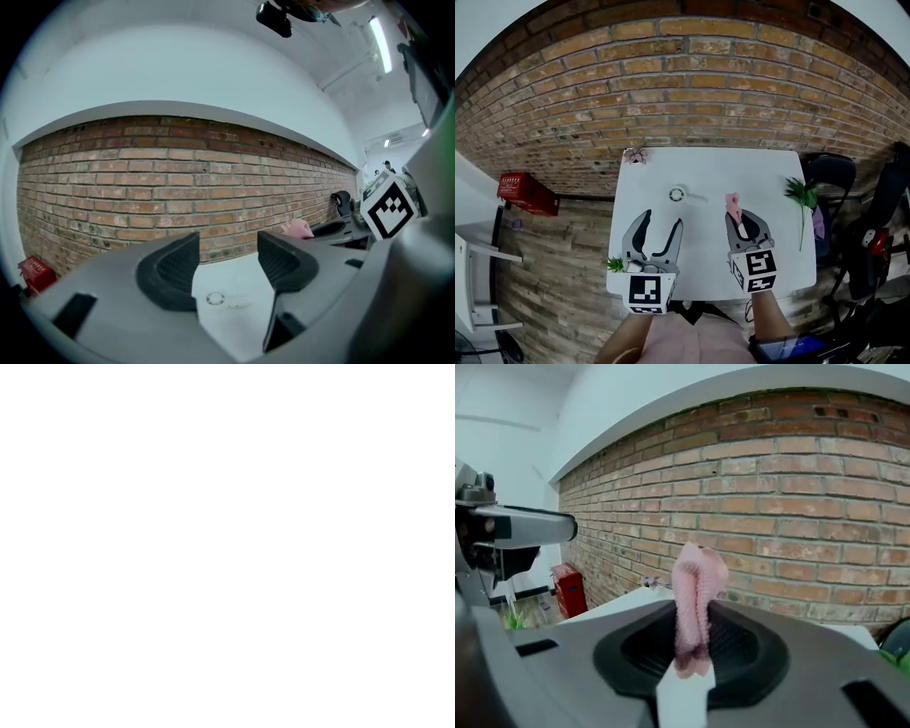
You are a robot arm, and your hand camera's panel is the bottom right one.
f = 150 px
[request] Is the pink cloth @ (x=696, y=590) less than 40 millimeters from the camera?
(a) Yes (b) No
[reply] (b) No
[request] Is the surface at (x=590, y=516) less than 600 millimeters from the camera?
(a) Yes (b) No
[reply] (b) No
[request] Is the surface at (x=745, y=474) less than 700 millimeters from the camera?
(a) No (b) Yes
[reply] (b) Yes
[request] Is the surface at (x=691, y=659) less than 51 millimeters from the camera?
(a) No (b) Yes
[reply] (a) No
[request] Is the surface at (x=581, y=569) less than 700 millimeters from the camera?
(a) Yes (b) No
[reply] (b) No
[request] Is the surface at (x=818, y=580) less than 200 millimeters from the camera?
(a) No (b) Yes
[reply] (a) No
